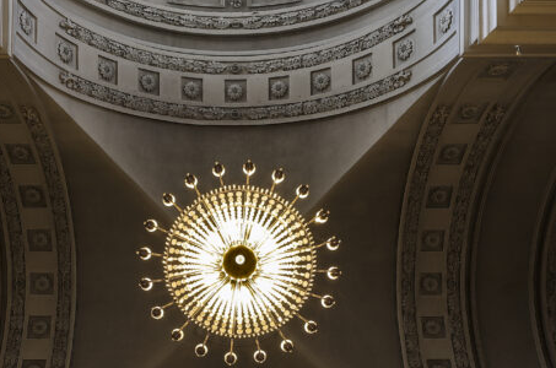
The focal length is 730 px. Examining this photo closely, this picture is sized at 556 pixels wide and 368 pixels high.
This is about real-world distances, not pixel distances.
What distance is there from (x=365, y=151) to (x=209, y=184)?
7.70ft

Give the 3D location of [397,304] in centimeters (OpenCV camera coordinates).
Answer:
(176, 181, 1075)

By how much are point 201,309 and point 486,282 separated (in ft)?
18.0

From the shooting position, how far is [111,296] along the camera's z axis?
1056 centimetres

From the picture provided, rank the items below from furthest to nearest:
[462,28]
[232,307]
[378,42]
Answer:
1. [378,42]
2. [462,28]
3. [232,307]

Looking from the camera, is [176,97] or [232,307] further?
[176,97]

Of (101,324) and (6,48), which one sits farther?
(101,324)

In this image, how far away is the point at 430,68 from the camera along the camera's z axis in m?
9.39

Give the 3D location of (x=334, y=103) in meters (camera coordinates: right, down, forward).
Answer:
(0.78, -1.10, 10.49)

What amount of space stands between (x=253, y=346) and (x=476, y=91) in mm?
4691

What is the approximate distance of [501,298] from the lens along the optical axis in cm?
1092

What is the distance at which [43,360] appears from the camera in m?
10.3

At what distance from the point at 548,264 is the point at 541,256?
5.5 inches

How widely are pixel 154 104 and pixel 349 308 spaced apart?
13.5ft

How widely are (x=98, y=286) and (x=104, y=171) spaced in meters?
1.79

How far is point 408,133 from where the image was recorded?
9.96 meters

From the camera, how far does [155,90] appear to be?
416 inches

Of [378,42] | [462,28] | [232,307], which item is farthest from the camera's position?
[378,42]

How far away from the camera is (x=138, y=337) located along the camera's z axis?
10.5 m

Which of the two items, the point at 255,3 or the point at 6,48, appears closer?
the point at 6,48

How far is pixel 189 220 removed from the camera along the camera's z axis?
7.06 meters

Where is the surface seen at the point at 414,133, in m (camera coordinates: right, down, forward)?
(1.80, -0.65, 9.96)

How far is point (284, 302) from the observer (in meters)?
7.44
